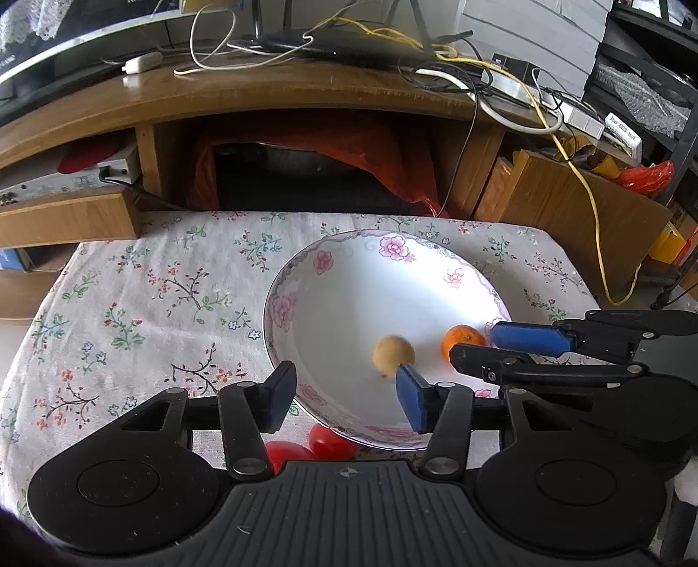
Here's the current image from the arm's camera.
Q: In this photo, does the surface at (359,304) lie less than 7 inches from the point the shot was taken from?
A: No
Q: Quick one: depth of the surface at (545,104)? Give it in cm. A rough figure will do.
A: The depth is 37 centimeters.
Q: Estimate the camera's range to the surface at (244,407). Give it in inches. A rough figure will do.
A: About 3 inches.
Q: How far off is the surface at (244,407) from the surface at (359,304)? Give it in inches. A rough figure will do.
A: The distance is about 7 inches.
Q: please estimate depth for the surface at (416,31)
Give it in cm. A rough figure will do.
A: The camera is 38 centimeters from the surface at (416,31).
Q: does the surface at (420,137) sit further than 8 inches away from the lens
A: Yes
